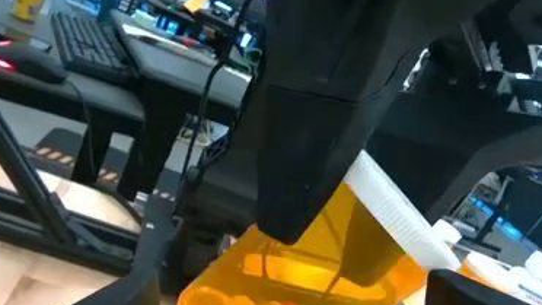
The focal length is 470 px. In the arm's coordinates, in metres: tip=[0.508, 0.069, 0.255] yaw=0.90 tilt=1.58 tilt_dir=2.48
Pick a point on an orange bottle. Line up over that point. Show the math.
Orange bottle: pixel (293, 302)
Going straight down, the gripper lands at: (300, 283)
Error right in the image ≈ 0.006 m
Error up in the image ≈ 0.015 m (measured in the arm's xy plane; from this camera angle, the point appears below the landing spot)
Image right, in the arm's axes = (cos(yaw), sin(yaw)) = (cos(0.90), sin(0.90)) = (0.622, 0.783)
Image up, in the arm's axes = (-sin(yaw), cos(yaw)) = (-0.783, 0.622)
Move = error right * image right + error up * image up = 0.006 * (0.622, 0.783) + 0.015 * (-0.783, 0.622) = (-0.008, 0.014) m
New position = tip + move = (0.508, 0.069) + (-0.008, 0.014) = (0.500, 0.083) m
Length of the move = sqrt((-0.008)^2 + 0.014^2) = 0.016 m
Lined up to begin with (within 0.02 m)? 0.016 < 0.02, so yes
